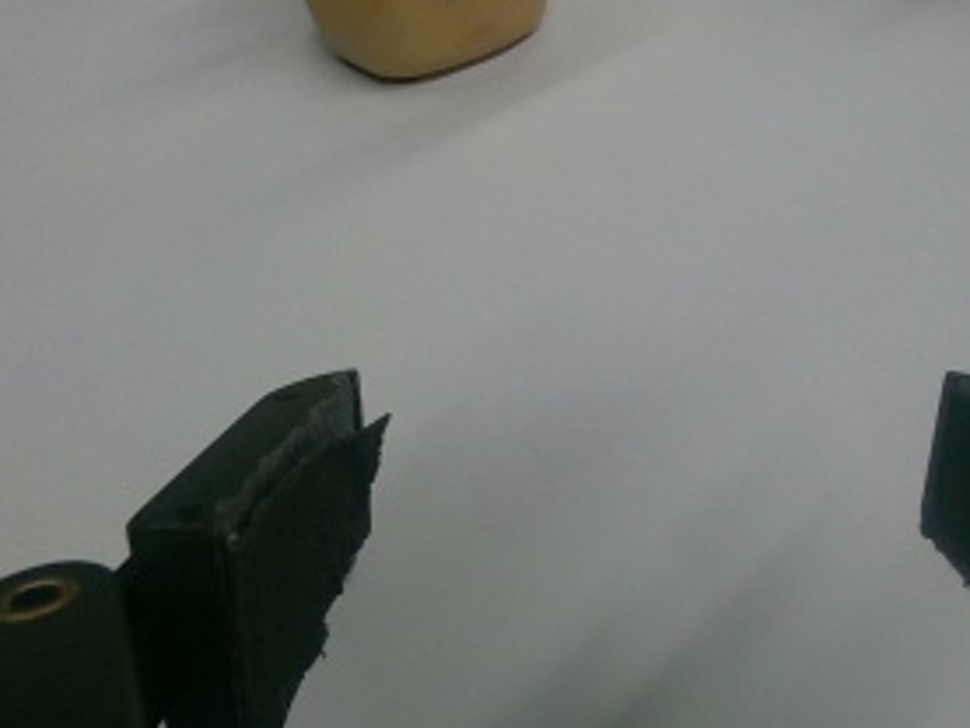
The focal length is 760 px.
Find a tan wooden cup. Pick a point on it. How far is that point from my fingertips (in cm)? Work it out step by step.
Where the fingertips would meet: pixel (646, 418), depth ≈ 11.4 cm
Tan wooden cup: pixel (425, 8), depth ≈ 23.7 cm
Ahead = object depth - fingertip depth = 23.7 - 11.4 = 12.3 cm
Right of the fingertips ≈ -5.9 cm
Down from the fingertips ≈ -12.0 cm
Total distance = √(ahead² + right² + down²) = √(12.3² + (-5.9)² + (-12.0)²) = 18.2 cm
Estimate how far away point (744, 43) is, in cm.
28.4
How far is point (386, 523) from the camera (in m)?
0.161
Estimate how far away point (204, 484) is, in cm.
6.8
